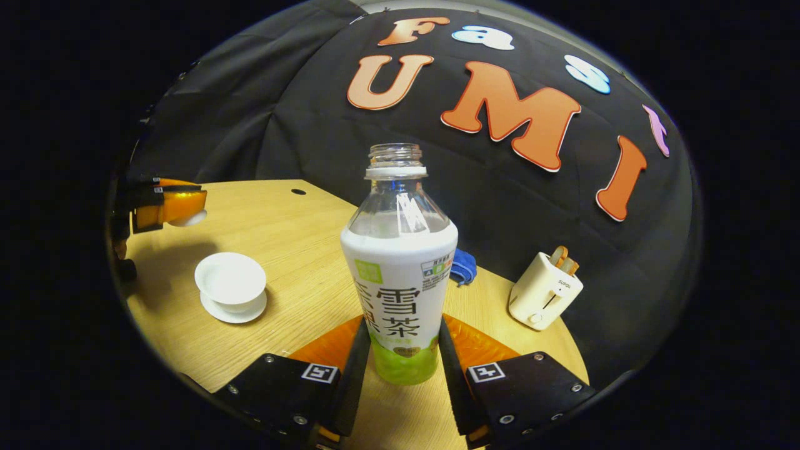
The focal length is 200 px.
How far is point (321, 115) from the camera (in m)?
0.530
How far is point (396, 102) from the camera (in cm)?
45.8
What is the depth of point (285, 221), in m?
0.413
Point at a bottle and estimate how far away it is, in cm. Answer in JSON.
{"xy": [398, 233], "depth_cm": 7.8}
